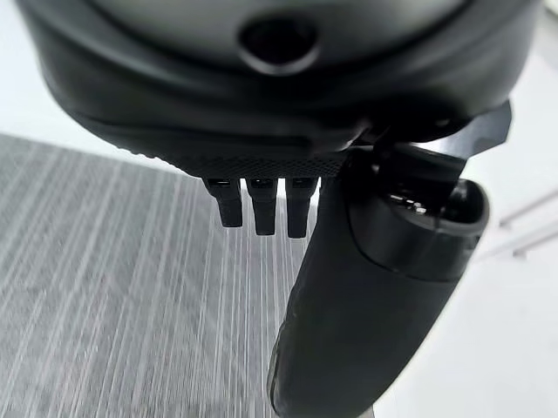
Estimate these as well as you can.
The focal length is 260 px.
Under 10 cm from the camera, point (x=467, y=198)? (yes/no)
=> Yes.
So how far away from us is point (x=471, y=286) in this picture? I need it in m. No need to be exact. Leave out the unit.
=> 0.55
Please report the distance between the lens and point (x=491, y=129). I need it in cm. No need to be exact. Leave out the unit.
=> 6
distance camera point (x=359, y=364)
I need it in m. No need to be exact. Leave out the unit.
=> 0.08
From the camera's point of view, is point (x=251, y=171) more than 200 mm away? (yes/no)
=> No.
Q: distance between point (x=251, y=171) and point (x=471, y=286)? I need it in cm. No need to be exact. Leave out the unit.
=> 63
